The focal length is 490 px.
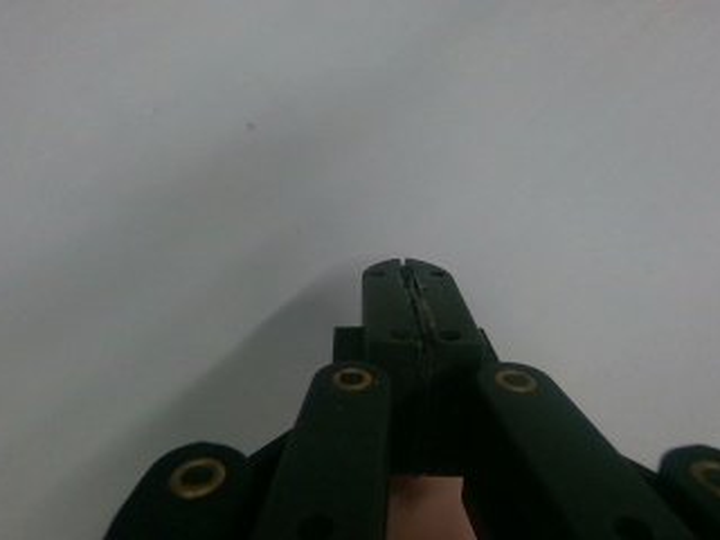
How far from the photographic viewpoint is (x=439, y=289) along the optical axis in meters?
0.092

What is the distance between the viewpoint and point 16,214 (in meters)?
0.130

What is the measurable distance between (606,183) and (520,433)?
0.099 metres

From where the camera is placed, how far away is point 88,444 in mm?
113

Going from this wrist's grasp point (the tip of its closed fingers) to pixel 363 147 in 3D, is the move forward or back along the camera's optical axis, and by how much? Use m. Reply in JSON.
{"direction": "forward", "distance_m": 0.023}

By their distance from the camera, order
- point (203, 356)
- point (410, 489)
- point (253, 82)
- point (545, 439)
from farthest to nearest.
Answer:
1. point (253, 82)
2. point (203, 356)
3. point (410, 489)
4. point (545, 439)

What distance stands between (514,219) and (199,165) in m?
0.087

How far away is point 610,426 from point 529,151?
75mm

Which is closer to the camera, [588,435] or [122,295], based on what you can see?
[588,435]

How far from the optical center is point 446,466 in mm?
81

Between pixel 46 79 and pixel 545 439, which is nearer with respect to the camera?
pixel 545 439

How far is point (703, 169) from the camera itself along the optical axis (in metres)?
0.137

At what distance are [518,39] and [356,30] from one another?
0.163 feet

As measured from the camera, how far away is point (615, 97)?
143mm

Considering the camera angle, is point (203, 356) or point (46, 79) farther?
point (46, 79)

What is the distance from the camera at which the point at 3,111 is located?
0.140m

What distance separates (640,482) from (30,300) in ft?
0.443

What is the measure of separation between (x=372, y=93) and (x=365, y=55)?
0.014 metres

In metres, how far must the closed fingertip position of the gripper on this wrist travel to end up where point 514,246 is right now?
0.037

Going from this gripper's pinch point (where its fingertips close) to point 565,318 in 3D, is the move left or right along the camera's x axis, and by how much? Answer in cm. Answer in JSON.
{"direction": "right", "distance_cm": 4.2}

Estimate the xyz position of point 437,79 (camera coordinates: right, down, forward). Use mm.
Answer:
(23, -56, 144)

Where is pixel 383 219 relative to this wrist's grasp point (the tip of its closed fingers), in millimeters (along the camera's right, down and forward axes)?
(-3, -21, 17)

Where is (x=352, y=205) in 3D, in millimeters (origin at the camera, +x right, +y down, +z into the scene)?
(-2, -17, 132)

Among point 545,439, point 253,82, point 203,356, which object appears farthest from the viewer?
point 253,82

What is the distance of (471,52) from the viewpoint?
0.147 metres

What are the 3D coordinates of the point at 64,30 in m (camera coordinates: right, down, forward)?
(-0.091, -0.073, 0.149)

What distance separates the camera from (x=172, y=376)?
118 mm
